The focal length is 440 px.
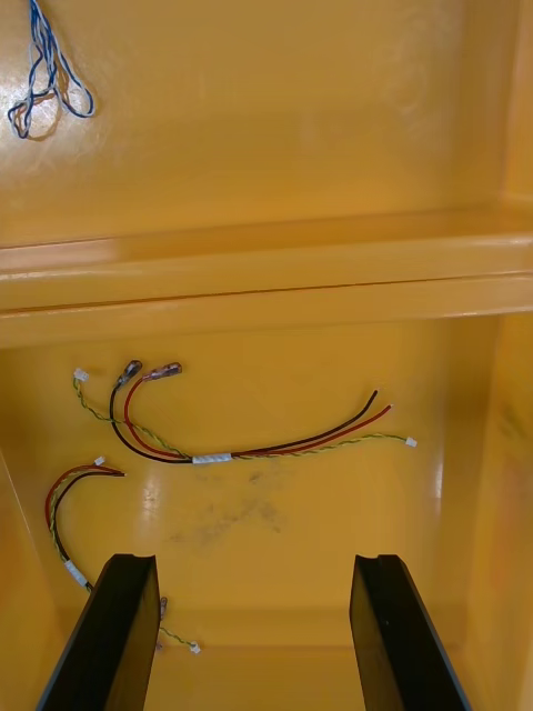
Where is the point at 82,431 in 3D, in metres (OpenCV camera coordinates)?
(-0.107, 0.047, 0.267)

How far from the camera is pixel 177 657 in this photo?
0.33 metres

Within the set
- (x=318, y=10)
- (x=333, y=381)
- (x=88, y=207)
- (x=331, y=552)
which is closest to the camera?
(x=318, y=10)

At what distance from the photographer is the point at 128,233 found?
0.735 feet

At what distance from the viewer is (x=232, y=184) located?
8.39 inches

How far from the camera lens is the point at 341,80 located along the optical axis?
0.20 m

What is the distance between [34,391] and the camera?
26.0 centimetres

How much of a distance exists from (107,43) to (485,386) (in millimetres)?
255

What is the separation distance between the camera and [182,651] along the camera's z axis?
32.9 centimetres

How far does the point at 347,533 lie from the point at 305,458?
6.4 centimetres

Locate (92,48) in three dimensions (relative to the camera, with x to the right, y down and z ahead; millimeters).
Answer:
(-74, -138, 195)

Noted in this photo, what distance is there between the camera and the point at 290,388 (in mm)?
249

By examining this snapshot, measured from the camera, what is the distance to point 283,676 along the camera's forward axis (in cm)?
31.5

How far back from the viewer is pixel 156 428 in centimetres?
26.3

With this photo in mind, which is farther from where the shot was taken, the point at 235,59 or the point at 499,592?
the point at 499,592

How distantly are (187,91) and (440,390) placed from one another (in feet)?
0.66

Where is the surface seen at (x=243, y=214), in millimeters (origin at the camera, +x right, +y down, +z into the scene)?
(-7, -70, 218)

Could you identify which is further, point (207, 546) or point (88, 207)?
point (207, 546)

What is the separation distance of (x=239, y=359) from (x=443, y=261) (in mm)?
121

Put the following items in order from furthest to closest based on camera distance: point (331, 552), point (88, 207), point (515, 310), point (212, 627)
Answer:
point (212, 627), point (331, 552), point (88, 207), point (515, 310)

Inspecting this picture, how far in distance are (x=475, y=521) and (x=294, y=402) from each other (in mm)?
143

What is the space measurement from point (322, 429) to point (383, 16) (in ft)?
0.67

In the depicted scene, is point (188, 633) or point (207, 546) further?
point (188, 633)
